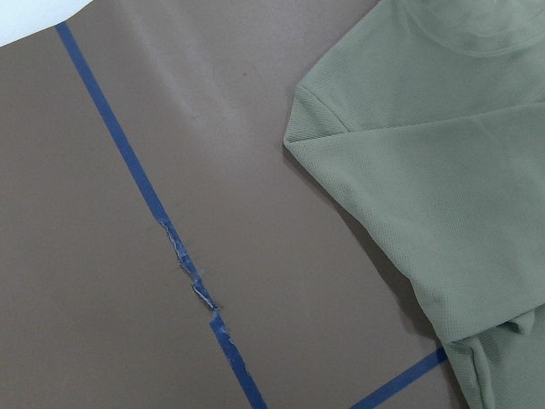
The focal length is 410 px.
Question: How far would I have to move to get from the point at <228, 356> to the point at <162, 167> in a straight line, in inches? No need to be exact.
Answer: 6 inches

Question: Could you estimate how far the point at <228, 356> is from the camera, in inches? No need to be exact.
Answer: 12 inches

Question: between the point at <162, 167> and the point at <492, 33> which is further from camera
Answer: the point at <492, 33>

Question: The point at <516, 356> is how far from the camera, in inches? No need to be exact.
Answer: 13 inches

Question: How far is the point at <492, 33> to the point at <516, 356>, in inches? No need to be exact.
Answer: 12 inches

